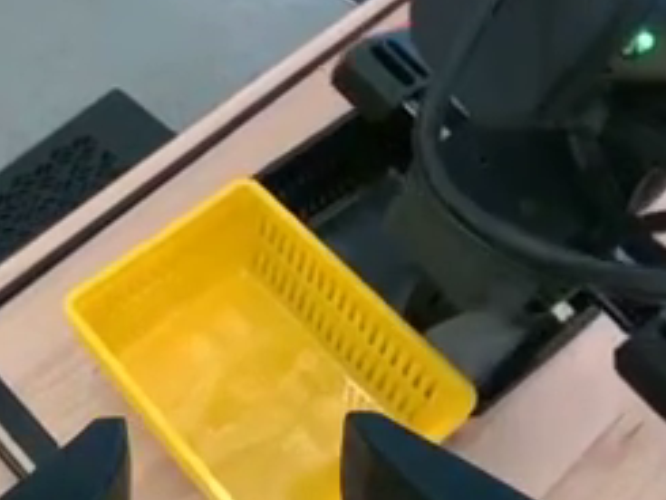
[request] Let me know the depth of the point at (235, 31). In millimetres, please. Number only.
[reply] 1845
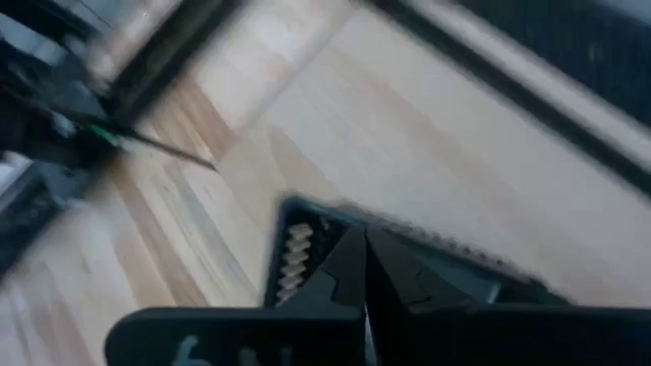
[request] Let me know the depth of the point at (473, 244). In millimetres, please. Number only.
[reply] 220
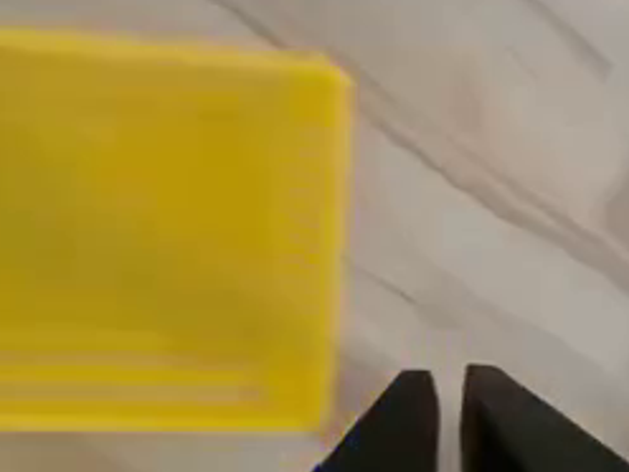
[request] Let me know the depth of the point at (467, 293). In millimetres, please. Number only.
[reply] 323
